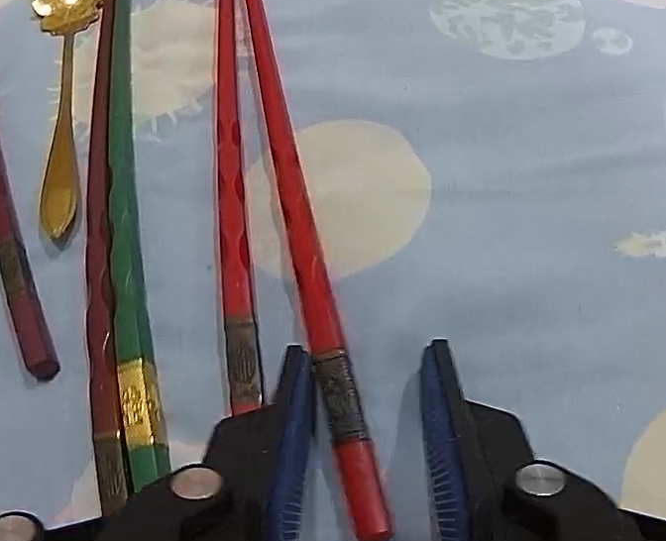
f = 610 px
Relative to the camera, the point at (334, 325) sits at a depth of 13 cm.
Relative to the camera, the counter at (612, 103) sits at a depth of 16 cm.
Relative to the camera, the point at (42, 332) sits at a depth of 14 cm.
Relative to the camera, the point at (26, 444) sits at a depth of 13 cm.
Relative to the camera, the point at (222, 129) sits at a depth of 16 cm.
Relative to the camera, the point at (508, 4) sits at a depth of 19 cm.
